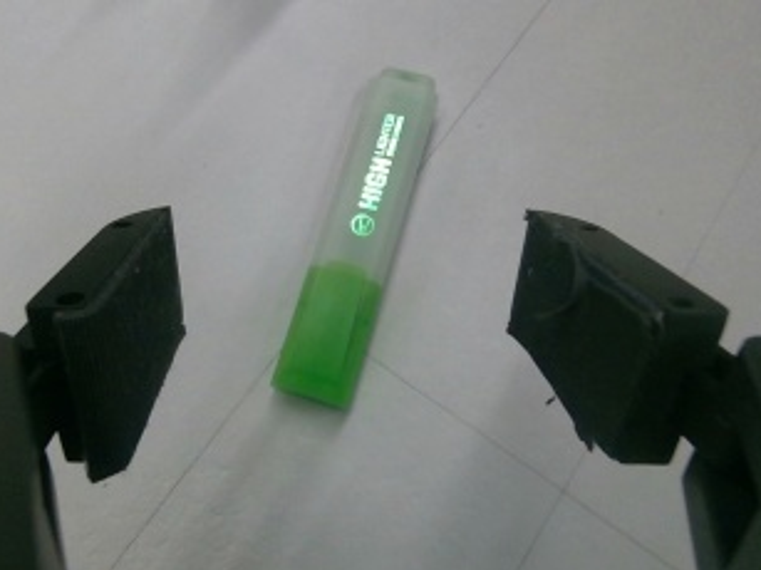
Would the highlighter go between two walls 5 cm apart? yes
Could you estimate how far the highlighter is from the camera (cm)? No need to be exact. 17
